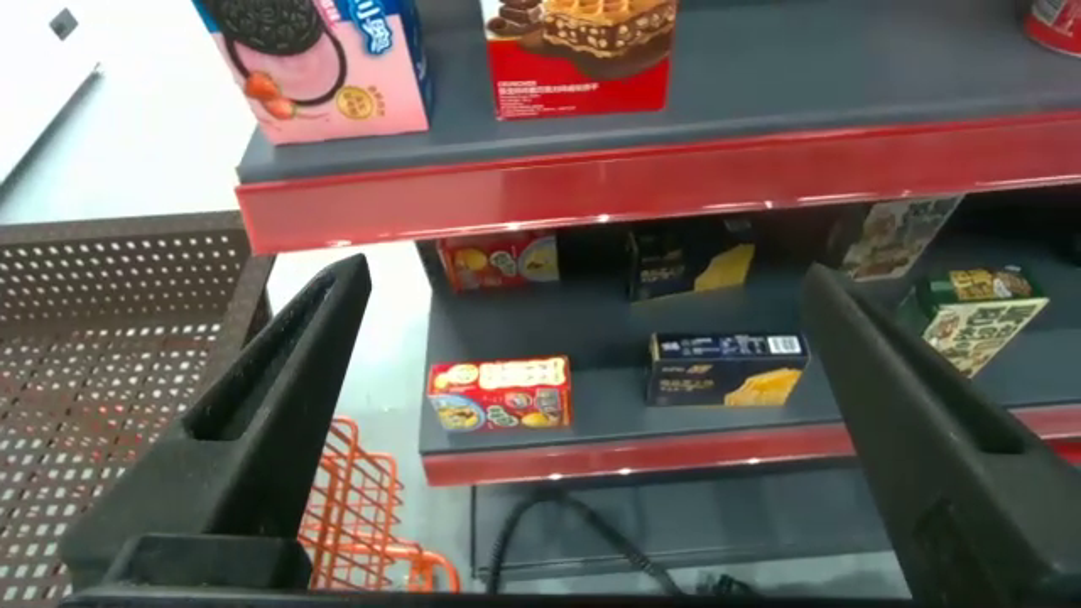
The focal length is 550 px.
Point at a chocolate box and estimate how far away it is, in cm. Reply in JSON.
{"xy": [733, 370], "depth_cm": 63.1}
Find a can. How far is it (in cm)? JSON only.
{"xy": [1053, 31], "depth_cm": 33.8}
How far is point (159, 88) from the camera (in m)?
2.208
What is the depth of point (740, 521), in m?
1.028
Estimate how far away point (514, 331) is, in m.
0.774
